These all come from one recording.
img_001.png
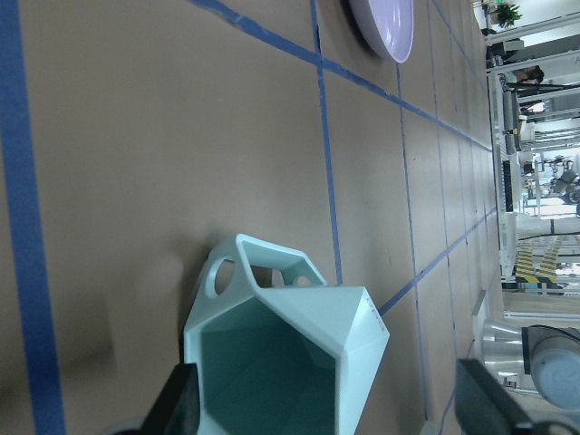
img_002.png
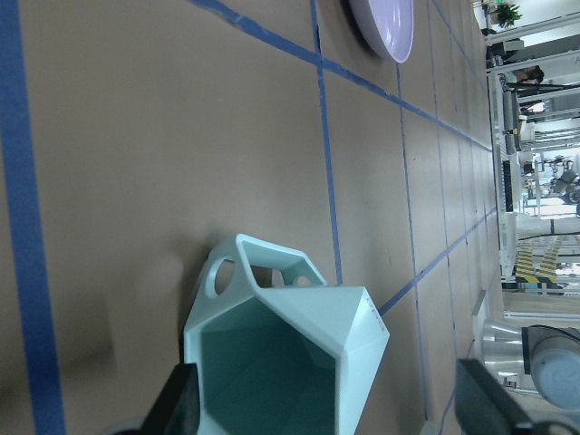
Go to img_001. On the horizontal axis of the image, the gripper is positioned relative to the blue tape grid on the right.
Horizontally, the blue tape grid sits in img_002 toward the left.
